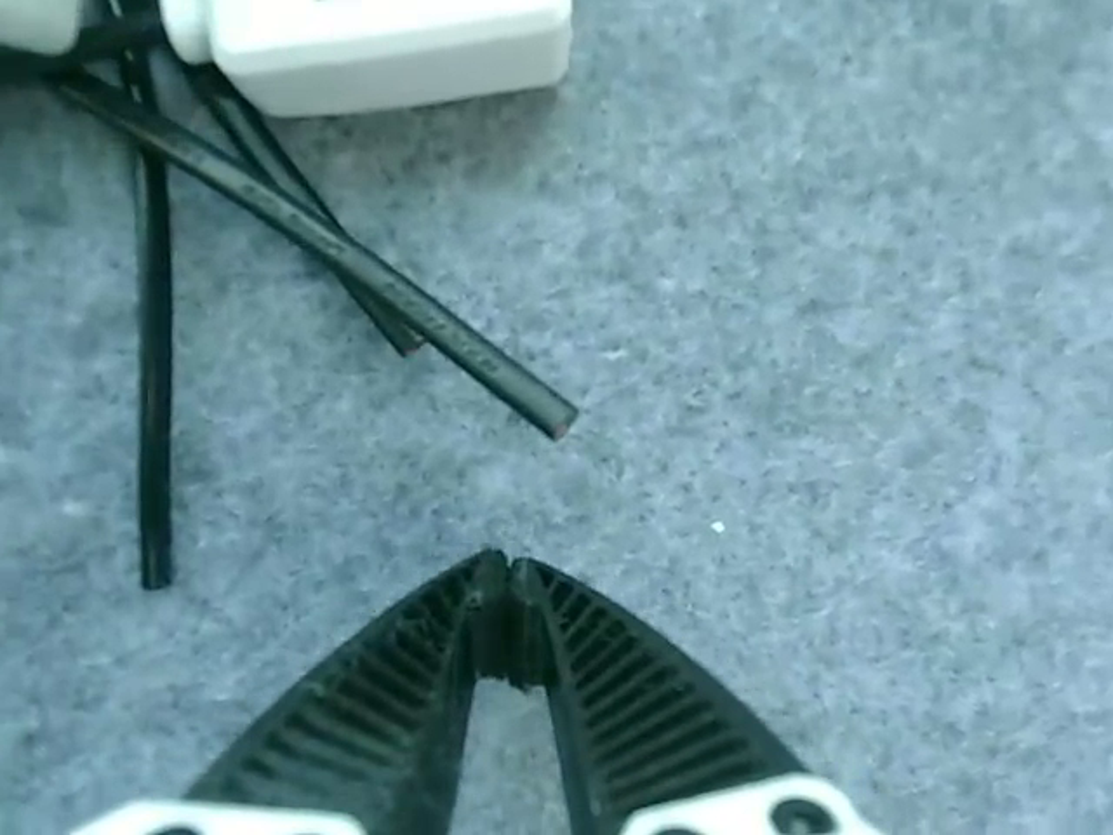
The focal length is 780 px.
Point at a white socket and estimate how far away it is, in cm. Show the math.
Position in the image: (385, 42)
Edge pixels: (183, 58), (569, 58)
Size in pixels = 569 - 183 = 386 px
True size: about 5.7 cm
Distance from the camera = focal length * true size / size in pixels = 780 * 5.7 / 386 = 11.5 cm
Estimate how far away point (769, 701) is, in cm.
13.2
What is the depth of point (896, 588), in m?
0.133
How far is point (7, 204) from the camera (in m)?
0.124
